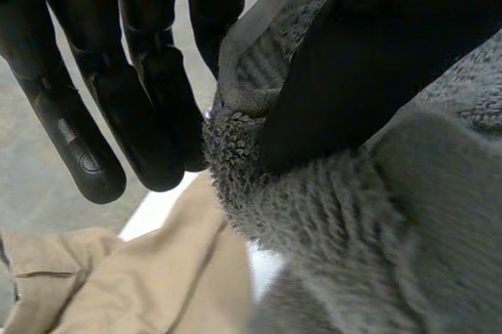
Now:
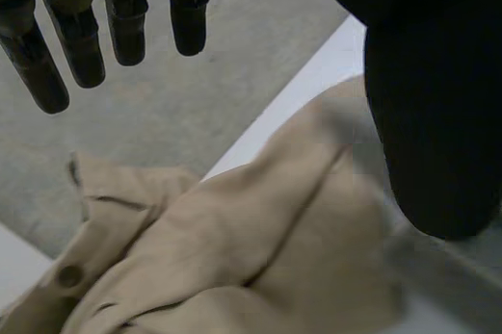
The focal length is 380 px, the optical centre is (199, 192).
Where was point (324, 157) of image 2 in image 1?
[212, 226]
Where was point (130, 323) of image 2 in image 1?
out of view
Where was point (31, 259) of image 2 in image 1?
out of view
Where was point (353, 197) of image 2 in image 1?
[232, 264]
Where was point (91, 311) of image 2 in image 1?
out of view
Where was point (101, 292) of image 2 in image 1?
out of view
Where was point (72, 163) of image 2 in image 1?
out of view
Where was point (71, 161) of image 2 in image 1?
out of view
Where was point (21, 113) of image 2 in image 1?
out of view
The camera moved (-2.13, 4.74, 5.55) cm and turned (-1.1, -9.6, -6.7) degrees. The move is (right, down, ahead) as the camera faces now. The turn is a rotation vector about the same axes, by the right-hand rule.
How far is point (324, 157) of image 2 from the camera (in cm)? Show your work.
In image 1: (212, 226)
Lens distortion: small
Corrected for the turn = (212, 226) rotated by (1.1, 9.6, 6.7) degrees = (273, 224)
Parallax in y = 224 - 157 = 67 px
Pixels from centre = 224 - 192 = 32 px
Depth = (focal length * move down - pixels from centre * move ahead) / parallax = (380 * 4.74 - 32 * 5.55) / 67 = (1801.2 - 177.6) / 67 = 1623.6 / 67 = 24.2 cm
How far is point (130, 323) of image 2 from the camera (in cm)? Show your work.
In image 1: out of view, so can't triangulate
Estimated depth: about 21.7 cm
